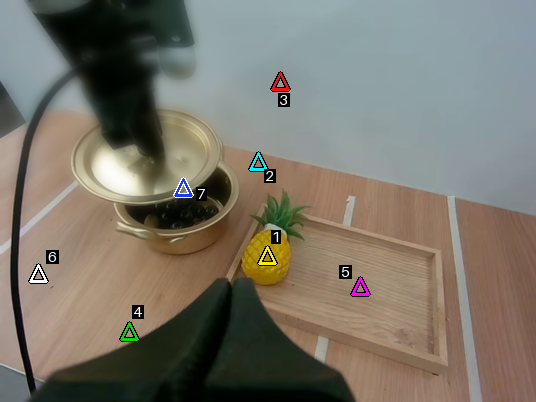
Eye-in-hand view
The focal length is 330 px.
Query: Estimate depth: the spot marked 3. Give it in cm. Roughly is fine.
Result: 51 cm
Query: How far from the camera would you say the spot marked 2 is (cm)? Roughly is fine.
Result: 60 cm
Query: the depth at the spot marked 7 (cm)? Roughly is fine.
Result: 37 cm
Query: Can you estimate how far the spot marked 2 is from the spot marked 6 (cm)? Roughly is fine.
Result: 37 cm
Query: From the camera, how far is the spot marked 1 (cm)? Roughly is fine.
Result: 37 cm
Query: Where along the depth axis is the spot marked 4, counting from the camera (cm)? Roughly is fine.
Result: 37 cm
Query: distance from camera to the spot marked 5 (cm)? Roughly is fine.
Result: 41 cm
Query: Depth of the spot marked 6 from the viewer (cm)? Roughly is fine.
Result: 42 cm
